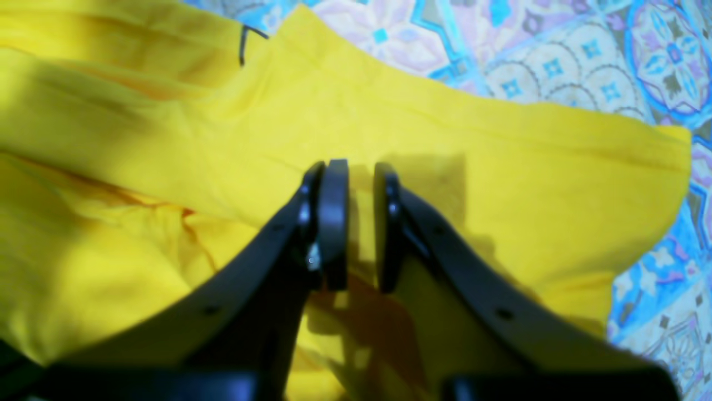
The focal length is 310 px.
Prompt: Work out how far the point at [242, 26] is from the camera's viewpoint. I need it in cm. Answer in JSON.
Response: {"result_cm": 16.6}

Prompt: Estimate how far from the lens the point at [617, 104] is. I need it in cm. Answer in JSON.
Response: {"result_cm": 18.9}

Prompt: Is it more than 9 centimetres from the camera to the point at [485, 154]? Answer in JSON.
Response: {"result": true}

